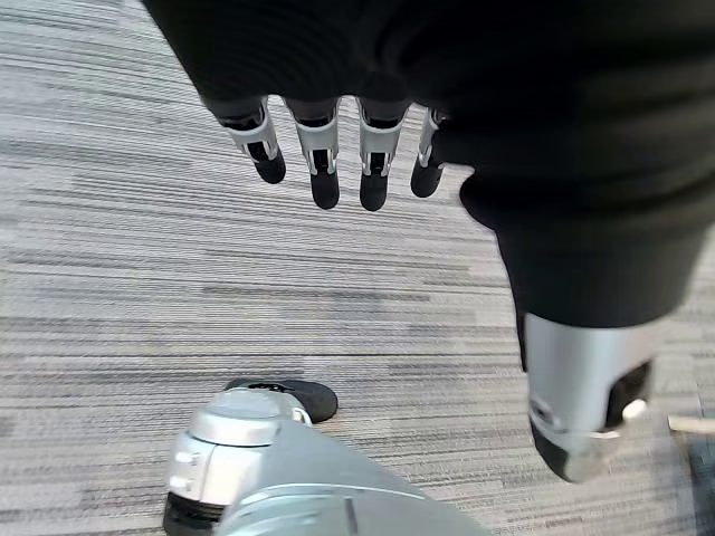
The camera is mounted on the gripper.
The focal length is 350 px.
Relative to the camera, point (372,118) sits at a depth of 12.8 centimetres.
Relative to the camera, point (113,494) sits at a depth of 48.3 centimetres.
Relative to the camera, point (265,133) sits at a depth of 14.3 centimetres.
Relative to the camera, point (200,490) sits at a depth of 23.7 centimetres.
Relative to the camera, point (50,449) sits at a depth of 47.9 centimetres.
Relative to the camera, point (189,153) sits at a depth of 60.6 centimetres.
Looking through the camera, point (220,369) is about 54.5 centimetres away.
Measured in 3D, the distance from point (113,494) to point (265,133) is 57.9 centimetres.
